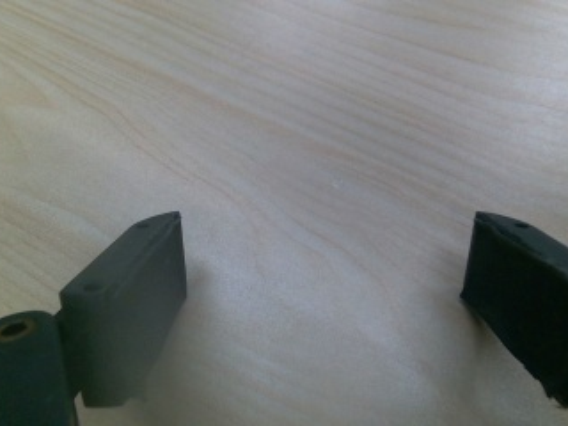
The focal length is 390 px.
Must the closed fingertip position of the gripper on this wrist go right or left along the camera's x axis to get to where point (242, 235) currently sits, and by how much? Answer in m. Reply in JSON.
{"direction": "left", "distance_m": 0.023}

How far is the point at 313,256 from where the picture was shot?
108mm

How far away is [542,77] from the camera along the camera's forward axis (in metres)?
0.140

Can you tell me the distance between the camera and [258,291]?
10.4 cm

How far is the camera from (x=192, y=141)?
0.423ft

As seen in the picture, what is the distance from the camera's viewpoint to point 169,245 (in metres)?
0.078

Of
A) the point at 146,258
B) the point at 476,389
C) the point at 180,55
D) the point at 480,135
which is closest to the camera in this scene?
the point at 146,258

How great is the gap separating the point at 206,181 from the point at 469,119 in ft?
0.300

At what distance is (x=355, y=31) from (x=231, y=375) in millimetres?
135

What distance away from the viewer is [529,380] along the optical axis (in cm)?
9.1

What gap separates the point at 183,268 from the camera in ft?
0.317

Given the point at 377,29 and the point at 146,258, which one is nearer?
the point at 146,258

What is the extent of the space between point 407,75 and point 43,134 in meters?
0.130

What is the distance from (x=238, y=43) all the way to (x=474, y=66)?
0.091m

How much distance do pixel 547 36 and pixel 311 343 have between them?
0.154 metres

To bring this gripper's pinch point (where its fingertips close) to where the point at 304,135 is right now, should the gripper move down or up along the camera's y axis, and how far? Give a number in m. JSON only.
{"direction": "up", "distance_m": 0.032}

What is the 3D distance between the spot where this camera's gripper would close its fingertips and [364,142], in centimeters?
3.6

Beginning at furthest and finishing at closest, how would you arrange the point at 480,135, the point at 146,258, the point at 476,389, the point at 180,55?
the point at 180,55
the point at 480,135
the point at 476,389
the point at 146,258

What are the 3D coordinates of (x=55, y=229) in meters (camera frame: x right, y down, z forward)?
(-0.067, 0.005, 0.114)

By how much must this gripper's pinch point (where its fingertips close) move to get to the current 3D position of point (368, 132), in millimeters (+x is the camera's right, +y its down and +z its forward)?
(17, -33, 17)

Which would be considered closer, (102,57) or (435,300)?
(435,300)

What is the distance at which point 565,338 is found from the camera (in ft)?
0.201

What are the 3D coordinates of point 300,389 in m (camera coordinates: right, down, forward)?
(0.004, 0.042, 0.092)

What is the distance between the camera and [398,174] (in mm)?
121

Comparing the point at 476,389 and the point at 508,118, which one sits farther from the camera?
the point at 508,118

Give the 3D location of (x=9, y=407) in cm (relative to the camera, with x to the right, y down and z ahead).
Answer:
(-3.1, 2.2, 4.4)
